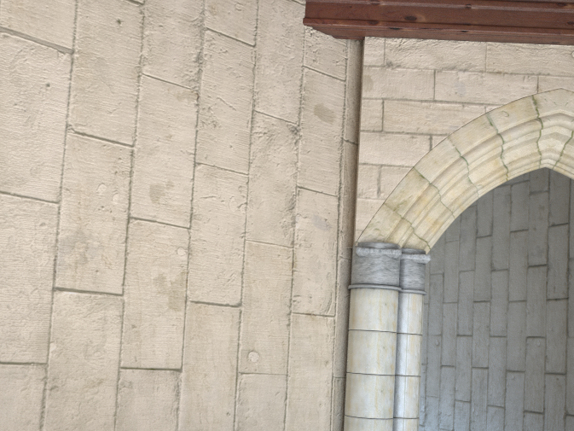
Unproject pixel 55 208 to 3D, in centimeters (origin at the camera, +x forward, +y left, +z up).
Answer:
(320, 98, 3)

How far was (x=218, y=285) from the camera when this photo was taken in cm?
370

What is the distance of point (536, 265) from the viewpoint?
7061 millimetres

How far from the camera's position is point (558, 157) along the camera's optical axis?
14.3 ft

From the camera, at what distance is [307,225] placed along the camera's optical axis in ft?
13.5

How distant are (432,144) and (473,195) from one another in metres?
0.41

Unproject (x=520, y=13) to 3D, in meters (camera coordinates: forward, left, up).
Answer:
(4.23, -1.27, 1.09)

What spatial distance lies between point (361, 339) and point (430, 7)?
1.85m

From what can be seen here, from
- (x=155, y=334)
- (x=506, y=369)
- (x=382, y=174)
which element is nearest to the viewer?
(x=155, y=334)

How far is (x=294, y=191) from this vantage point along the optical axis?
4084 mm

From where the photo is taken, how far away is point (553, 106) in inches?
168

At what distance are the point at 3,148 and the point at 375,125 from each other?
2.03 meters

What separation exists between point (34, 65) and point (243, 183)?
1.15 metres

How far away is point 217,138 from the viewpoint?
3786 mm

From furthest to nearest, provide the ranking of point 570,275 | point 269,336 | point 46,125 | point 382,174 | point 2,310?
point 570,275
point 382,174
point 269,336
point 46,125
point 2,310

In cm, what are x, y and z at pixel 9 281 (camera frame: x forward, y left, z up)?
(304, 112, -27)

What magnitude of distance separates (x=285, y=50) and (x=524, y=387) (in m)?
4.37

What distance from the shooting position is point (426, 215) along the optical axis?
428 cm

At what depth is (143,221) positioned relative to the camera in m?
3.47

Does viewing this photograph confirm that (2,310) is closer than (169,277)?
Yes

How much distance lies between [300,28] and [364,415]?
83.4 inches

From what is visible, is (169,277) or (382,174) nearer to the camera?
(169,277)

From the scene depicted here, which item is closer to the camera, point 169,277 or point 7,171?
point 7,171
